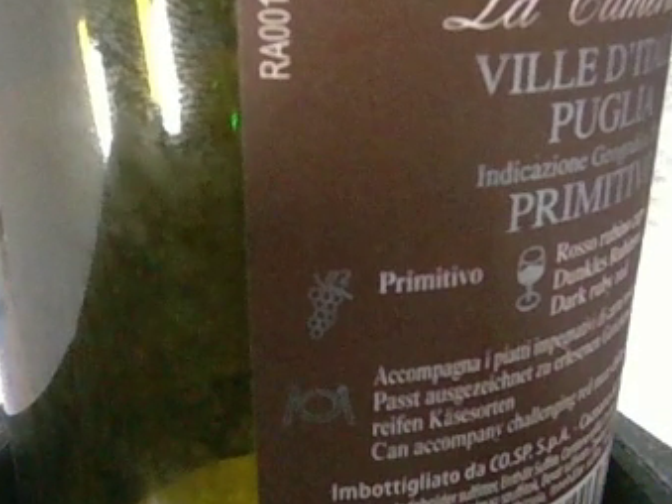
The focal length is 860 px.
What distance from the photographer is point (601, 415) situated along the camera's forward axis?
0.087m

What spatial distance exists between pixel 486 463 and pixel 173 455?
0.028 m

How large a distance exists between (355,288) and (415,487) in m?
0.020

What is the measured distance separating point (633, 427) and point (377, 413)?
0.187 feet

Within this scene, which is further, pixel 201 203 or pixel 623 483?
pixel 623 483

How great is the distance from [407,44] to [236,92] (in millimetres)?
13

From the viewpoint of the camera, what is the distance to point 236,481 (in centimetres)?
7.3

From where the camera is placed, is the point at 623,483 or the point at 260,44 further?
the point at 623,483

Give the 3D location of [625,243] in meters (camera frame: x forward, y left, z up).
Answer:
(0.079, -0.027, 0.001)

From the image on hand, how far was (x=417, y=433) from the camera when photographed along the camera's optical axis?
0.072 m

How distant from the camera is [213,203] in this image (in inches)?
2.55

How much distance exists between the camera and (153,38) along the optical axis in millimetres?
62

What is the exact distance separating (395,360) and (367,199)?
1.4 centimetres

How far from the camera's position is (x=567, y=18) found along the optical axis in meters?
0.065

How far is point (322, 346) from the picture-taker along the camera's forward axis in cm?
6.8

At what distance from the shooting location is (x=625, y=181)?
7.6cm

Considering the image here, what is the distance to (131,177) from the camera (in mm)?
66

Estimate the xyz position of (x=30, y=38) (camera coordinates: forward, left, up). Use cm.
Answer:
(6.6, 2.3, 1.6)

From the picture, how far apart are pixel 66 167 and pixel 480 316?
35 mm

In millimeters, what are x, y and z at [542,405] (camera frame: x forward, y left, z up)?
(77, -19, -14)
